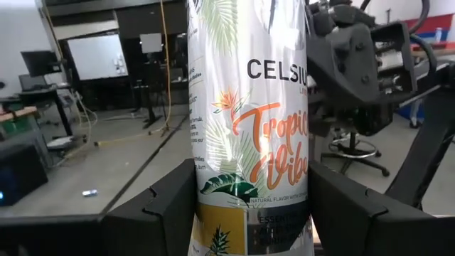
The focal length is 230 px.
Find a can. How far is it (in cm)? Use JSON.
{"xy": [247, 47], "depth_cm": 8.3}
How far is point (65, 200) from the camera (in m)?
2.178
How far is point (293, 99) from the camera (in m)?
0.087
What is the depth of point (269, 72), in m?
0.083
